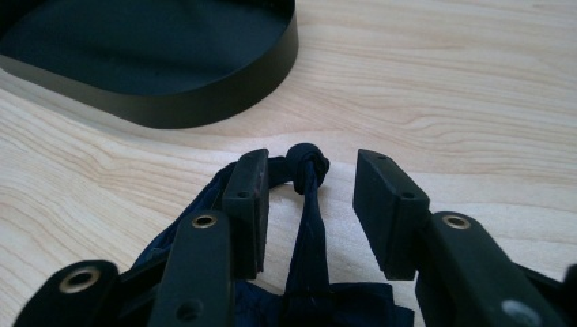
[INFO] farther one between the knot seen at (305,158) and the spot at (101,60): spot at (101,60)
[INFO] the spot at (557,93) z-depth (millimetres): 169
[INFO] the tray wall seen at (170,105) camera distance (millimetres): 167
